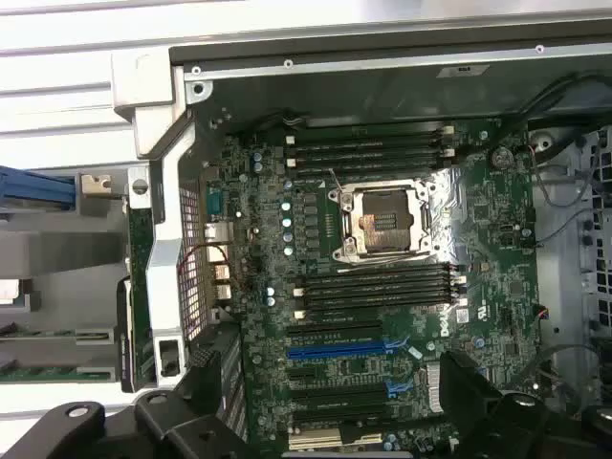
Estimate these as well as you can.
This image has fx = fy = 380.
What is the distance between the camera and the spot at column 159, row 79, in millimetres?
Depth: 201 millimetres.
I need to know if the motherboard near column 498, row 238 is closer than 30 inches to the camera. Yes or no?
Yes
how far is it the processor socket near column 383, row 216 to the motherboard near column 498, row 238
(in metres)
0.112 metres or so.
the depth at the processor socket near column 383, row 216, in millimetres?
Estimated at 351 millimetres.
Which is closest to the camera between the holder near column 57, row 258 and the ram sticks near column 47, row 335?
That's the holder.
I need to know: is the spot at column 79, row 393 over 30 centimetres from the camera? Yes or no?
Yes
